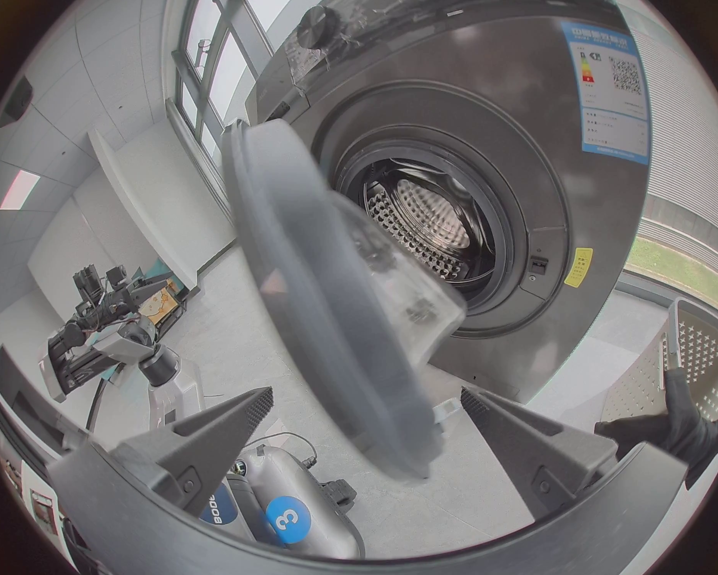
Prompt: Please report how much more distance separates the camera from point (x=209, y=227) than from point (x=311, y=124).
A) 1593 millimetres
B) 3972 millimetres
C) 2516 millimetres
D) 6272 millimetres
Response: C) 2516 millimetres

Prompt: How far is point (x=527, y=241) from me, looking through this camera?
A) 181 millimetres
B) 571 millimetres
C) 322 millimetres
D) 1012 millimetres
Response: A) 181 millimetres

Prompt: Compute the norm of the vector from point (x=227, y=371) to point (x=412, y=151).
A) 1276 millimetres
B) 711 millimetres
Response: A) 1276 millimetres

